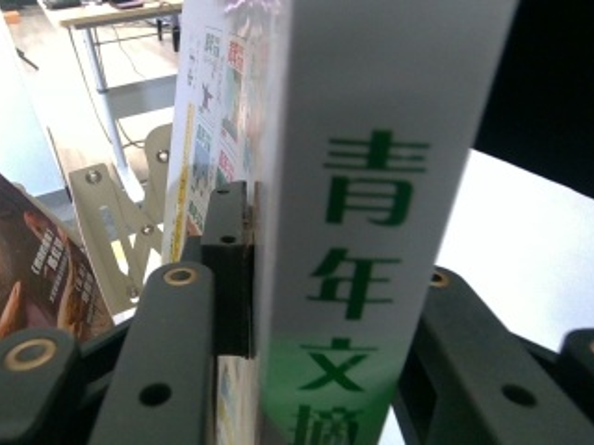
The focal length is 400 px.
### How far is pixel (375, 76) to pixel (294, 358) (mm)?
41 millimetres.

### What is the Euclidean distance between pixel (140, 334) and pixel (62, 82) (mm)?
3596 millimetres.

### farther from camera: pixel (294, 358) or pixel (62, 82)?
Pixel (62, 82).

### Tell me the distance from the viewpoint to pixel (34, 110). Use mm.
1402 millimetres.

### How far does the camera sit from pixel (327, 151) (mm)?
46 millimetres.

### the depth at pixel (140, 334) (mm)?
58 millimetres.

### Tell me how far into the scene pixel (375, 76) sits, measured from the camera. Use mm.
42 millimetres.

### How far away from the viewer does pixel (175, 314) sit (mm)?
63 millimetres.

